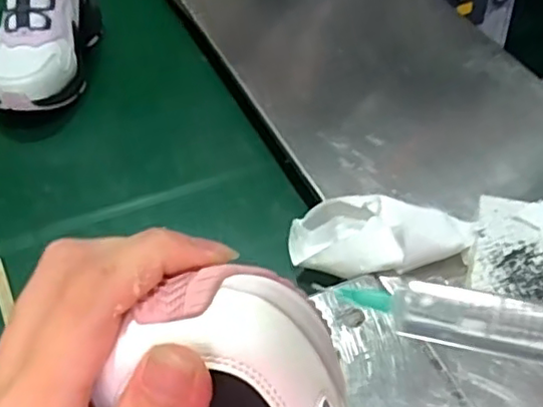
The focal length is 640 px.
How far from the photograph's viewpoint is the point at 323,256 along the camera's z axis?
0.52 metres

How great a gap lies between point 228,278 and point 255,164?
1.567ft

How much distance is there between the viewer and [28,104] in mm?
710

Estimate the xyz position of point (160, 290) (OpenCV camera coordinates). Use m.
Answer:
(-0.031, 0.026, 0.188)

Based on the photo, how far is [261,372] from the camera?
186 mm

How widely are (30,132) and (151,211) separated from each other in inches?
7.77

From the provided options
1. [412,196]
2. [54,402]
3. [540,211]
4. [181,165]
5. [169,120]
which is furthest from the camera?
[169,120]

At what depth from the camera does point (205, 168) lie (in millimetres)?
667

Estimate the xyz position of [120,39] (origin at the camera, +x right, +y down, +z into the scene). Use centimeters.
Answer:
(-18.3, -20.0, 87.0)

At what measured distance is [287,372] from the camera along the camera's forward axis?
19.3 centimetres

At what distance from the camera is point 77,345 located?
0.584ft

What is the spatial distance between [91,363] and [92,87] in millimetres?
659

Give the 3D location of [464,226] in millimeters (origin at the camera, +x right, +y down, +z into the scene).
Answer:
(158, 19, 511)

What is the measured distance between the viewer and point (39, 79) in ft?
2.33

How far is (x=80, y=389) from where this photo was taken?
0.18m

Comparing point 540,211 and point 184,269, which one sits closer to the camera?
point 184,269

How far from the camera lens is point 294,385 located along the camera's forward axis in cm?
19.4

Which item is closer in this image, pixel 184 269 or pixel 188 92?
pixel 184 269

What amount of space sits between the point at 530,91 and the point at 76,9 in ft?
1.66

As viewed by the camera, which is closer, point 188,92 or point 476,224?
point 476,224

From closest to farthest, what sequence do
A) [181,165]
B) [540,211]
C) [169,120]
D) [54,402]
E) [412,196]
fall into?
[54,402] → [540,211] → [412,196] → [181,165] → [169,120]

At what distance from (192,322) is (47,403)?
0.04 meters

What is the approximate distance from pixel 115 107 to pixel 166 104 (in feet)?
0.18
